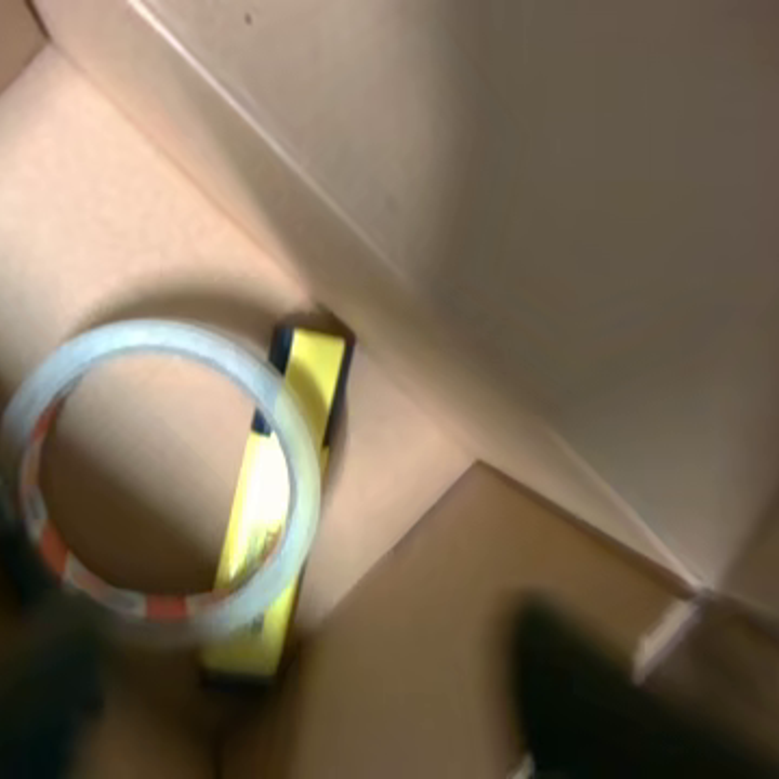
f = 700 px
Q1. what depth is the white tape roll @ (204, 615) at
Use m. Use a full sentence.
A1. Measured from the camera, the white tape roll @ (204, 615) is 0.20 metres away.

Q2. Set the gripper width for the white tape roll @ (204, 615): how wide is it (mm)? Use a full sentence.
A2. To grasp the white tape roll @ (204, 615), the gripper must open about 85 millimetres.

